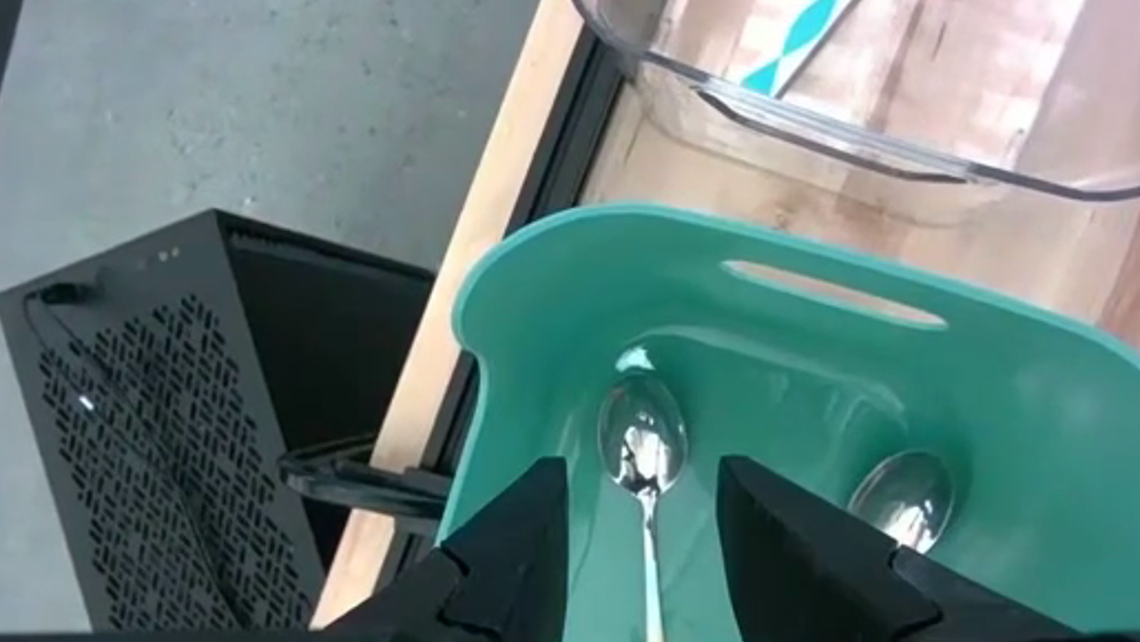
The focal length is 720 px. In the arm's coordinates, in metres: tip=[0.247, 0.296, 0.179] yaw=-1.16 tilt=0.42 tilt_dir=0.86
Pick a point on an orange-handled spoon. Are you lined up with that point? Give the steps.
Orange-handled spoon: pixel (643, 514)
Where the gripper would land: (690, 426)
Gap right in the image ≈ -0.019 m
Gap up in the image ≈ -0.035 m
Image right, in the arm's axes = (cos(yaw), sin(yaw)) = (cos(-1.16), sin(-1.16)) = (0.399, -0.917)
Image up, in the arm's axes = (-sin(yaw), cos(yaw)) = (0.917, 0.399)
Move = gap right × image right + gap up × image up = -0.019 × (0.399, -0.917) + (-0.035) × (0.917, 0.399) = (-0.040, 0.003) m
New position = tip + move = (0.247, 0.296) + (-0.040, 0.003) = (0.207, 0.299) m
Length of the move = √((-0.040)² + 0.003²) = 0.040 m
Lined up (within 0.02 m)? 0.040 ≥ 0.02, so no
